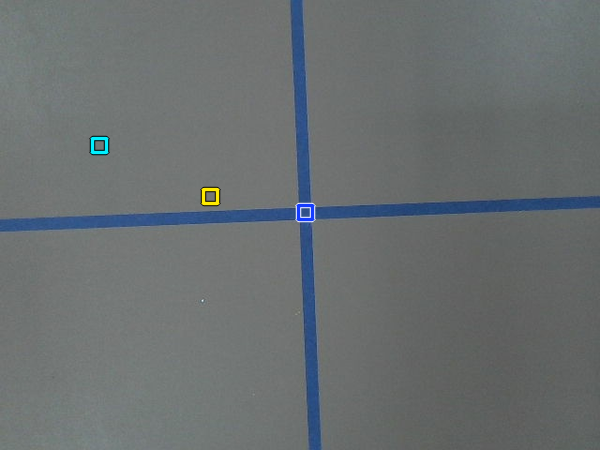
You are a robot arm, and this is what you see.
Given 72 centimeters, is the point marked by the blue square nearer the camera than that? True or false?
True
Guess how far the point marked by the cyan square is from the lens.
Around 35.3 centimeters
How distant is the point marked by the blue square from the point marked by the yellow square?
Around 7.8 centimeters
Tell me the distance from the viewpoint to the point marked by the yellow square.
Around 35.5 centimeters
